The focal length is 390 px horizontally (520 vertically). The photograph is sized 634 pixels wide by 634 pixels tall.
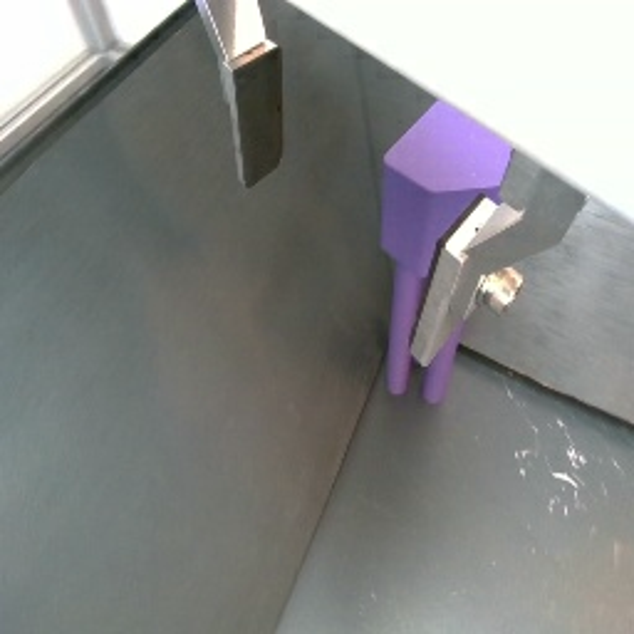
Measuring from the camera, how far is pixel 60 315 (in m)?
0.168

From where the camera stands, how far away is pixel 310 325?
0.251 meters

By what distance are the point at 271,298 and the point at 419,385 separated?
0.408 feet

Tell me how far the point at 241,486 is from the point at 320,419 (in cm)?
6.1

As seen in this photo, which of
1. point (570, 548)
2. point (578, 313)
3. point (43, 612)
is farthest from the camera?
point (578, 313)

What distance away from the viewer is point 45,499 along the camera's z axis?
0.523 ft

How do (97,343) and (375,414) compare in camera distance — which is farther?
(375,414)

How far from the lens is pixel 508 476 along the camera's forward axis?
25.0 cm

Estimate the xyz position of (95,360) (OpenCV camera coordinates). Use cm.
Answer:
(-9.7, 1.4, 17.5)

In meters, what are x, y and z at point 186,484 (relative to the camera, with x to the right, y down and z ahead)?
(-0.062, 0.062, 0.194)

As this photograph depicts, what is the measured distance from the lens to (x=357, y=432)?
27.3 cm

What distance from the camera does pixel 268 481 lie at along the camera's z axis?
8.76 inches

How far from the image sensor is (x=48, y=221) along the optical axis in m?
0.168

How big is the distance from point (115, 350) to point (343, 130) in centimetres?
19.3

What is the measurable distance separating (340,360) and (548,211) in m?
0.177

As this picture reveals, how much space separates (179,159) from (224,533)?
0.151 meters

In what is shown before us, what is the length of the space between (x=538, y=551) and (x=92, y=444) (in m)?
0.248

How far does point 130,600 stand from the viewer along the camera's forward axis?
0.572 ft

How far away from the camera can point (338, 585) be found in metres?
0.230

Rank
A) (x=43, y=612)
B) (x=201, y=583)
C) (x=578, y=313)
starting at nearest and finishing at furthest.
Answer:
(x=43, y=612), (x=201, y=583), (x=578, y=313)

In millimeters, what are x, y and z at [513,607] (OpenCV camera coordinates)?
(116, 122, 217)

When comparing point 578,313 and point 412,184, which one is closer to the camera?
point 412,184
